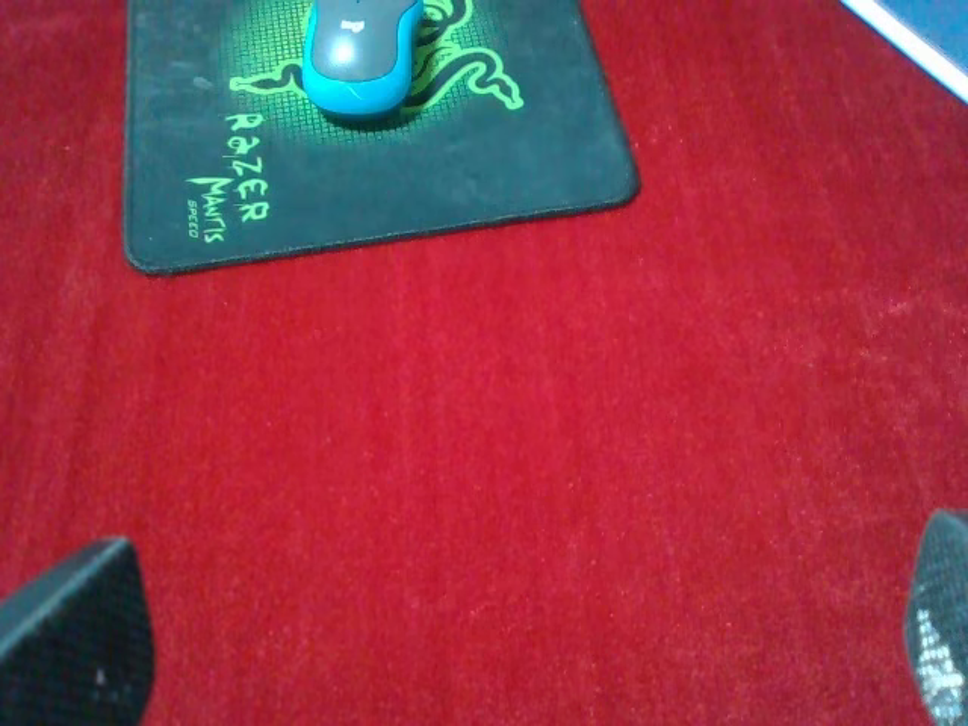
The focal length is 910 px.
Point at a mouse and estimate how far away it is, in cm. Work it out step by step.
Location: (360, 41)
Edges: (303, 58), (413, 58)
Size in pixels = 413 - 303 = 110 px
Real size ~ 5.4 cm
Distance from the camera = focal length * real size / size in pixels = 910 * 5.4 / 110 = 44.7 cm
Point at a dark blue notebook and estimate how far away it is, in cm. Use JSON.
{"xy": [926, 29], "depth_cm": 48.9}
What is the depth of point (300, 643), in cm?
34.1
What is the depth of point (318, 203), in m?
0.444
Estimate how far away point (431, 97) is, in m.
0.479
